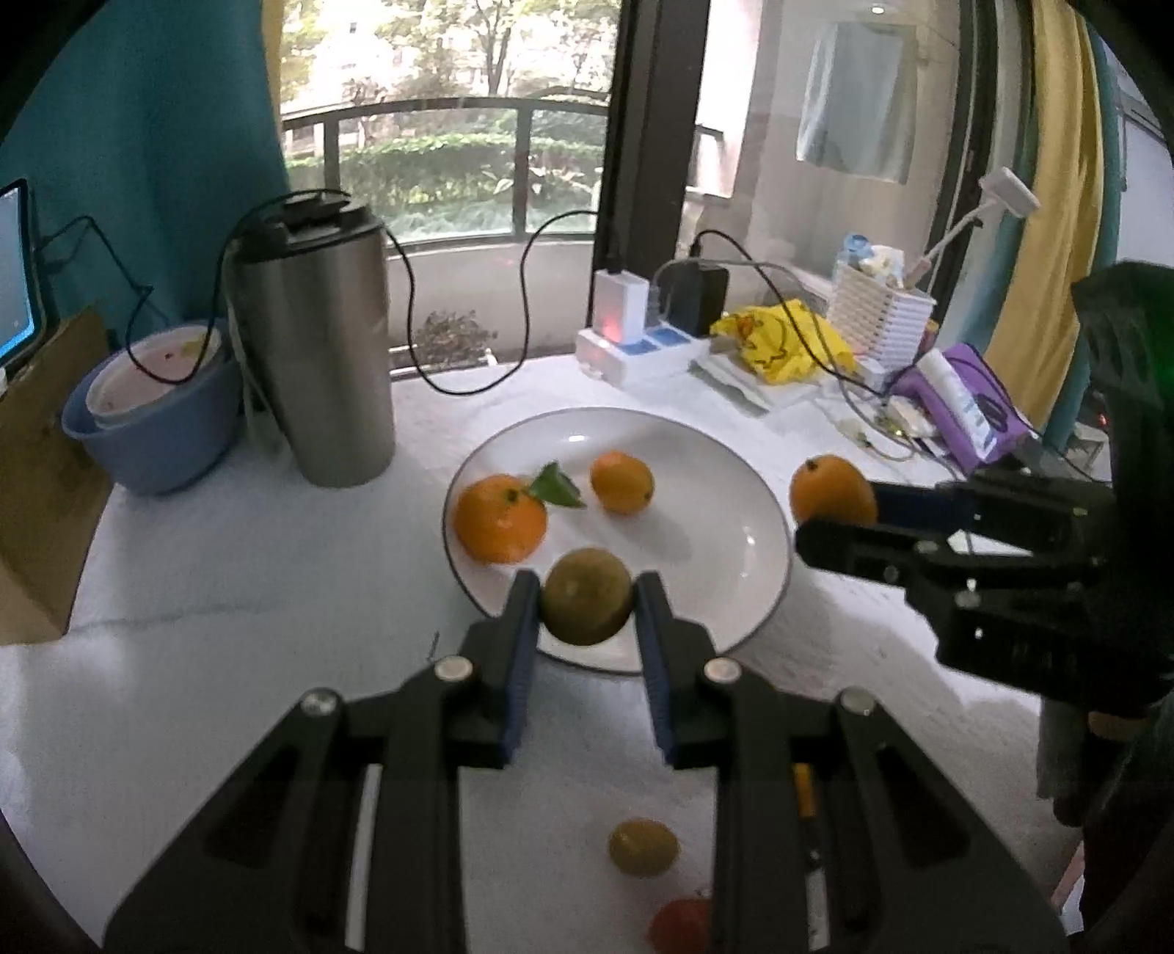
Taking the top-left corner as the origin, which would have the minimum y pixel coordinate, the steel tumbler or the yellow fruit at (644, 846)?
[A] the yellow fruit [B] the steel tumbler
B
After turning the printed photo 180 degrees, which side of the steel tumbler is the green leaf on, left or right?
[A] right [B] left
B
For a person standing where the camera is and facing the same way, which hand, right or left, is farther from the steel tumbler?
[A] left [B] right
B
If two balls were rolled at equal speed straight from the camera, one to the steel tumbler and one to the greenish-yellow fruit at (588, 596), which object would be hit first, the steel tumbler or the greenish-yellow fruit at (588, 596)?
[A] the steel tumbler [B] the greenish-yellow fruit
B
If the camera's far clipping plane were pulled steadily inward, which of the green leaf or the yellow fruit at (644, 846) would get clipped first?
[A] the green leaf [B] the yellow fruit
A
